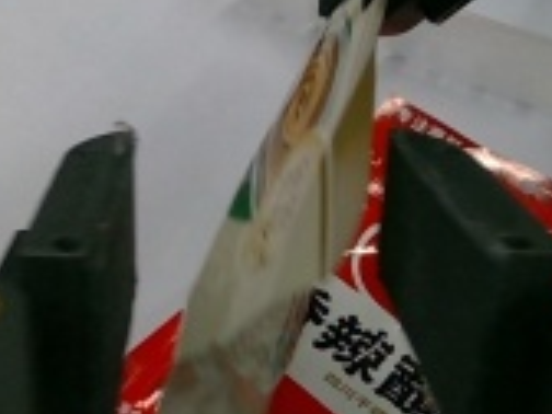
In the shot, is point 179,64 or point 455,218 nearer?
point 455,218

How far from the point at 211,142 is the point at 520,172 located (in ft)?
0.48

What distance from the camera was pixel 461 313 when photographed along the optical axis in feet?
0.27

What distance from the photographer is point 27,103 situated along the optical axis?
1.235ft

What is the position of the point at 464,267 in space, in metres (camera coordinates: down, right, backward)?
(0.006, 0.020, -0.081)

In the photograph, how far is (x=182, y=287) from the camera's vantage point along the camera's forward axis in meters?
0.31

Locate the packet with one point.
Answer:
(280, 231)

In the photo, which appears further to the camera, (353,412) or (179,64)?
(179,64)

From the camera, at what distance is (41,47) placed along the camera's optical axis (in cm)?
40.8

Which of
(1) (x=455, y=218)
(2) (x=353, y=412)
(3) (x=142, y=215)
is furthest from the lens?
(3) (x=142, y=215)

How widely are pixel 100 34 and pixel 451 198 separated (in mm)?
369

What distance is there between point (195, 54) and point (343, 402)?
0.734ft

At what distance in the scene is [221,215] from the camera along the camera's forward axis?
0.34 meters

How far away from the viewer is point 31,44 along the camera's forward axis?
40.9cm

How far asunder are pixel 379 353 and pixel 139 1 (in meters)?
0.27

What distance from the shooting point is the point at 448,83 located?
0.40 metres

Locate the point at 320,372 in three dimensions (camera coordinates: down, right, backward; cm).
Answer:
(6.1, 1.5, -27.6)

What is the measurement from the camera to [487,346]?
0.08 metres
